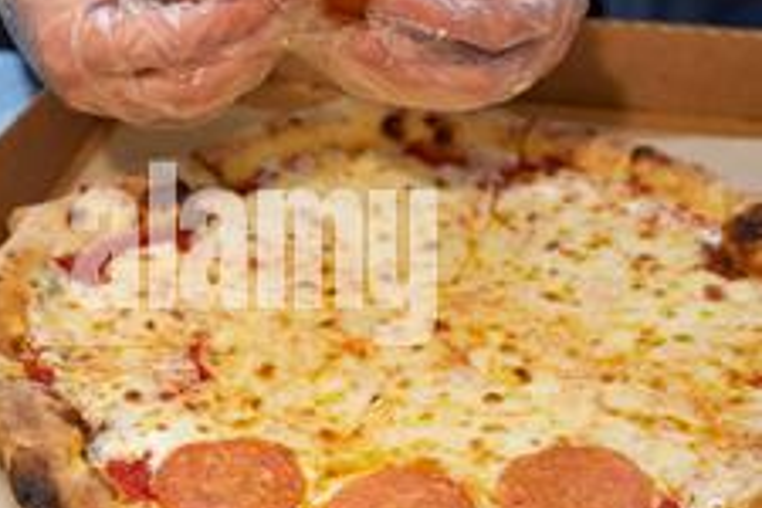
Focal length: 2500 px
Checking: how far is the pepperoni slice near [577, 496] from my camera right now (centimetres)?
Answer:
89.2
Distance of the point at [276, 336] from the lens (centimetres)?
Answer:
100.0
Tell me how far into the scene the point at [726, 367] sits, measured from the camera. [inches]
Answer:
38.3
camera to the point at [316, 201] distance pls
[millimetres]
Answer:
1080
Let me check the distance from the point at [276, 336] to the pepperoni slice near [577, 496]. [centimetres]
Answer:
16.1
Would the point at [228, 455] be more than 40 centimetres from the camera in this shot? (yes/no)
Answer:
yes
